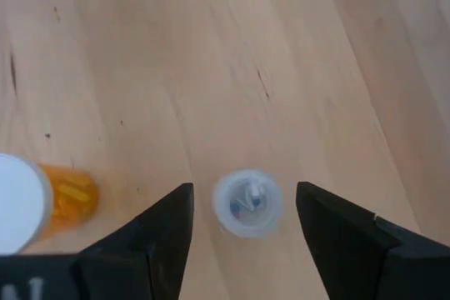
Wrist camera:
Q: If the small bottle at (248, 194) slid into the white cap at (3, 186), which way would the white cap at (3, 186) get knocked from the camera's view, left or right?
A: Left.
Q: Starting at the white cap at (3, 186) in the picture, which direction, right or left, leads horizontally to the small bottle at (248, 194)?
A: Right.
